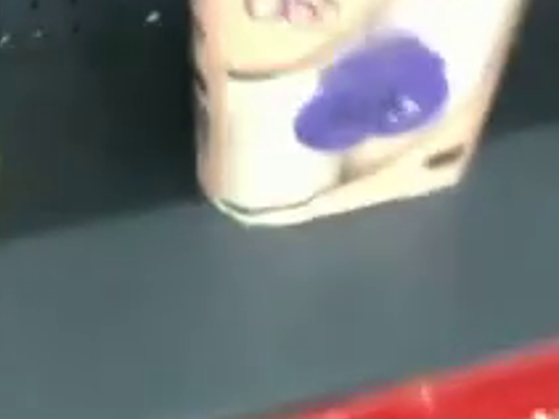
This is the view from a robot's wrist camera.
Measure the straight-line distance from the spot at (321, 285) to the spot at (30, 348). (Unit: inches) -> around 5.7 in
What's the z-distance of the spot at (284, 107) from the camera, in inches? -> around 15.9 in
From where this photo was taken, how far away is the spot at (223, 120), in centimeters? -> around 41.9 cm
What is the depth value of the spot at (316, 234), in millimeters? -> around 472 mm
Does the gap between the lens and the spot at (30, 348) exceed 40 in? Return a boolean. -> false
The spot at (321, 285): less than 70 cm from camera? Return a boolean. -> true
